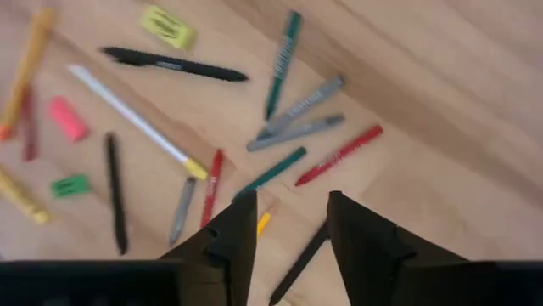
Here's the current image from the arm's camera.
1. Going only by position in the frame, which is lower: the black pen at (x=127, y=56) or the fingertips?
the fingertips
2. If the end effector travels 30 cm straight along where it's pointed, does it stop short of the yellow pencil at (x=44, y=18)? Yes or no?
no
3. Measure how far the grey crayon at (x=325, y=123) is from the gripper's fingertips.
about 13.4 cm
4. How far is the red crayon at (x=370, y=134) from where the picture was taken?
about 22.3 cm
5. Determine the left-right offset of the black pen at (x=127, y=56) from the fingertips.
left: 14.2 cm
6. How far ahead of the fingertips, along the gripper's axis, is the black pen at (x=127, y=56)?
about 17.3 cm
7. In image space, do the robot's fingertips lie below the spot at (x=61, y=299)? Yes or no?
no
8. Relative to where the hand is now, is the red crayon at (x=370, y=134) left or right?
right
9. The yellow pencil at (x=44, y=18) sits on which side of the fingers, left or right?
left
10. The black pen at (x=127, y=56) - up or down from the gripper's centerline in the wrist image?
up
